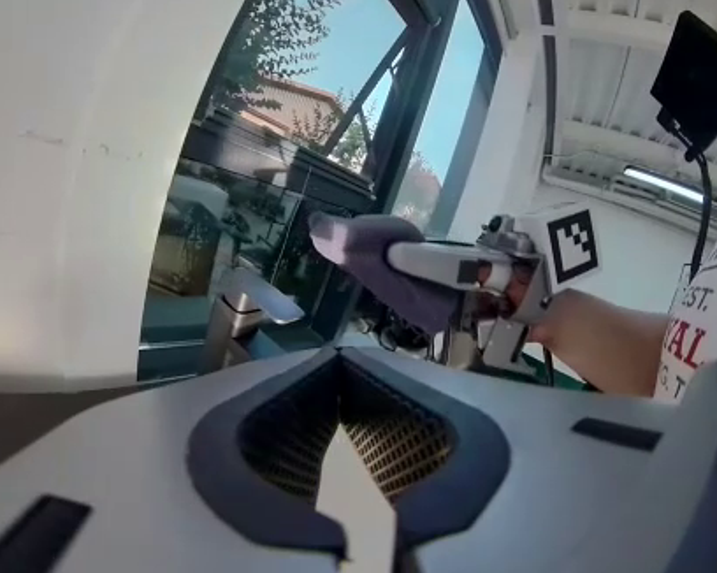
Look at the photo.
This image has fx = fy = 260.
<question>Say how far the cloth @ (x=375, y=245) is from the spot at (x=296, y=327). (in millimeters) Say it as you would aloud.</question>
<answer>One thousand twenty-four millimetres.</answer>
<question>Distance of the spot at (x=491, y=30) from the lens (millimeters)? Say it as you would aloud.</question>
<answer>One thousand one hundred thirty-seven millimetres.</answer>
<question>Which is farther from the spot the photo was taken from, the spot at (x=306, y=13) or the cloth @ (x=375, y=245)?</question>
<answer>The spot at (x=306, y=13).</answer>
